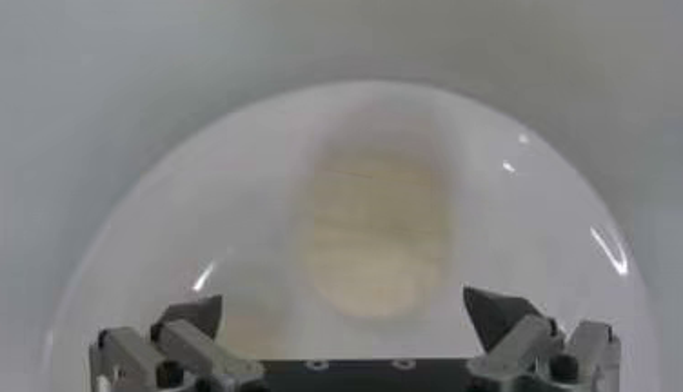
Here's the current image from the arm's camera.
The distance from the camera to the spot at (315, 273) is 0.309m.
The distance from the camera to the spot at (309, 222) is 0.306m.
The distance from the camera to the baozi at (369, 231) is 0.314m.
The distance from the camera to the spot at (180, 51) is 0.297m.
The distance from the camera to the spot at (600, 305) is 0.331m.
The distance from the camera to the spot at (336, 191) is 0.308m.
